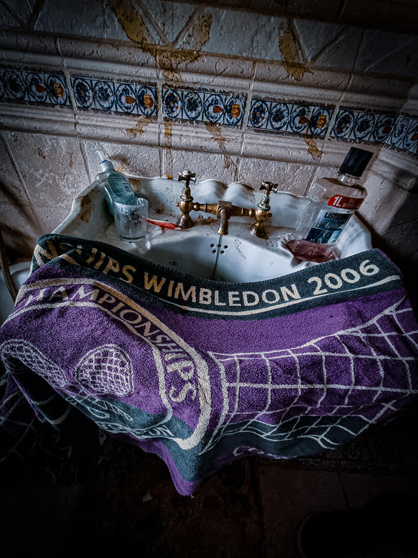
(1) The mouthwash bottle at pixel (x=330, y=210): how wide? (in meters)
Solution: 0.092 m
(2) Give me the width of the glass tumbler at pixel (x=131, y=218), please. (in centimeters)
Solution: 8.3 cm
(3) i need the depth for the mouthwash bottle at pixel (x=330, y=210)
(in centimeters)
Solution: 53.2 cm
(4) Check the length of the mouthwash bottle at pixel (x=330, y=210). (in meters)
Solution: 0.254 m
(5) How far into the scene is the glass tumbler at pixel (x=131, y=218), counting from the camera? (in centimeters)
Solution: 55.0 cm
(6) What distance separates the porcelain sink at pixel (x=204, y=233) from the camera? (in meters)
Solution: 0.590 m
